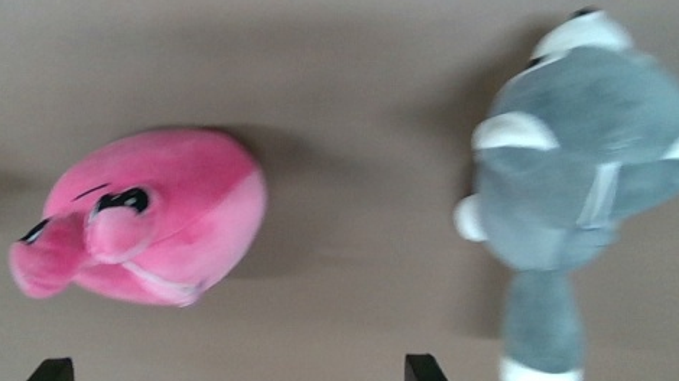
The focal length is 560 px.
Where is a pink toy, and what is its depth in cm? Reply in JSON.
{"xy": [152, 220], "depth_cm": 37.3}
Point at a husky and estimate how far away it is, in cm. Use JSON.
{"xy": [578, 182], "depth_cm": 32.4}
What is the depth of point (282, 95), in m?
0.499
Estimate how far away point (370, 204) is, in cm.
51.2
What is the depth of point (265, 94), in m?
0.501
